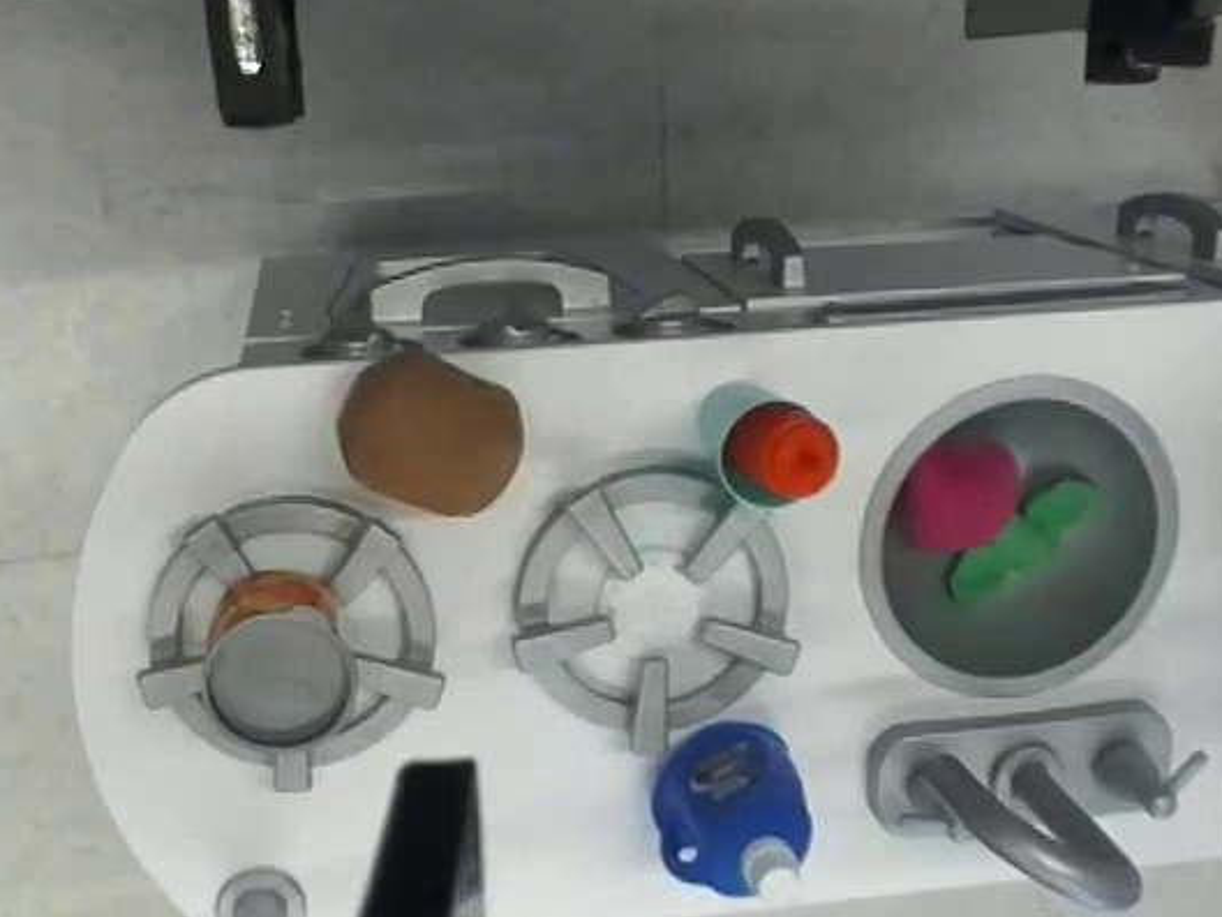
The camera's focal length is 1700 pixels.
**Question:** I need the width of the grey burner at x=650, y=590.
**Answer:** 13.1 centimeters

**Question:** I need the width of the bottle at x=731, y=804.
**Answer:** 7.5 centimeters

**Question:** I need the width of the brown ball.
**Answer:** 7.8 centimeters

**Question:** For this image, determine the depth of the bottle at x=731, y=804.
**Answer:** 82.6 centimeters

